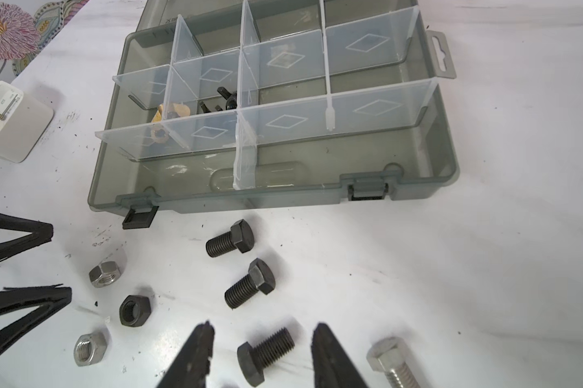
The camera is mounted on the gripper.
Operator: How far would the fingers have to move in a straight line to touch the grey organizer box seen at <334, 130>, in mm?
Robot: 191
Operator: Figure out the three-component gripper-frame offset to the silver nut seen at <90, 347>. (in mm) Positive means right and down and forward.
Robot: [-152, +153, +101]
Operator: For alignment with the black hex nut seen at <136, 306>, would you move the gripper left or right?
Robot: left
